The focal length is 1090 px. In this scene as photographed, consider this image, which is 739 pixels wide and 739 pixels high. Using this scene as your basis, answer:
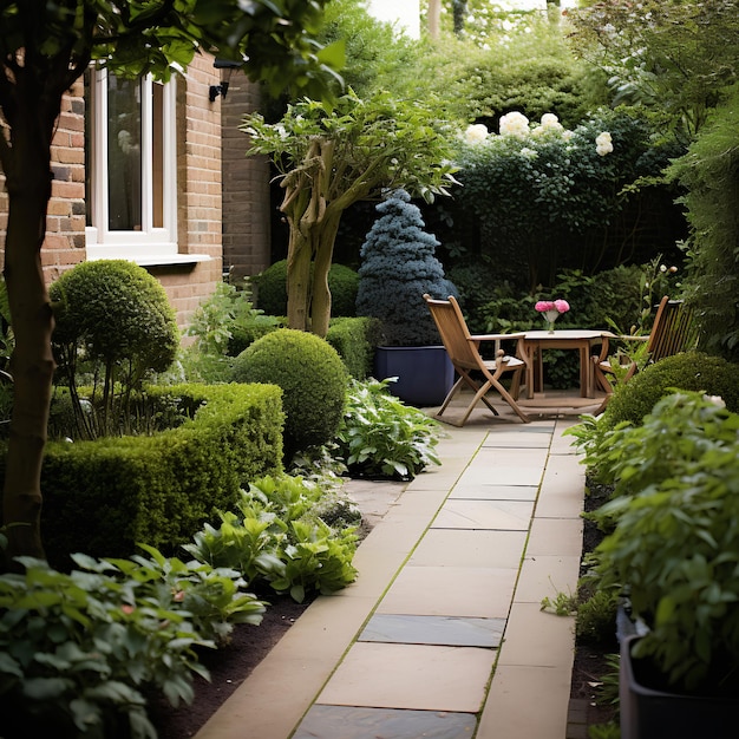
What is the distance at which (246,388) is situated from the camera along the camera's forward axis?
546 cm

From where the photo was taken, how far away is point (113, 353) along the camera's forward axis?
4680 millimetres

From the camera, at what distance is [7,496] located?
3.24m

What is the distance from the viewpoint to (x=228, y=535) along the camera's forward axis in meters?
4.32

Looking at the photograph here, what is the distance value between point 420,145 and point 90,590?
16.9ft

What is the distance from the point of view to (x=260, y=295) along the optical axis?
1076cm

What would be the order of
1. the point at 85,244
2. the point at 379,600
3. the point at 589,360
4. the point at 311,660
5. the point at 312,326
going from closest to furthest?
the point at 311,660
the point at 379,600
the point at 85,244
the point at 312,326
the point at 589,360

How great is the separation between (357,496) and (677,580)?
4.14m

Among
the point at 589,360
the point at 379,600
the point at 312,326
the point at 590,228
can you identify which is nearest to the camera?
the point at 379,600

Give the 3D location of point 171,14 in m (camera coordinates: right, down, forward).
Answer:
(-0.58, -1.03, 3.18)

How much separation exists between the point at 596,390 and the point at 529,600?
642cm

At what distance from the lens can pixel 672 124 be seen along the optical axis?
34.8 ft

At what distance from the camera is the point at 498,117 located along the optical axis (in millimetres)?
13867

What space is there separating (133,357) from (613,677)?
8.66ft

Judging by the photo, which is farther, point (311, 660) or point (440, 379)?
point (440, 379)

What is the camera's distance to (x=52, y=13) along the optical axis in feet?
8.29

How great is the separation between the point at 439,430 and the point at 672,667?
6.06m

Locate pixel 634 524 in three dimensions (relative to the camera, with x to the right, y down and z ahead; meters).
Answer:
(0.57, 0.33, 2.33)

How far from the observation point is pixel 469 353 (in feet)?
28.3

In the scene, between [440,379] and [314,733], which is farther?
[440,379]

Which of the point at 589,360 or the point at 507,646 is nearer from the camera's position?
the point at 507,646

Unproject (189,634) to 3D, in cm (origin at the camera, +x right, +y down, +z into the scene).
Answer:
(-43, 64, 264)

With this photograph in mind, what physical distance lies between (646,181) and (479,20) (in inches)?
817
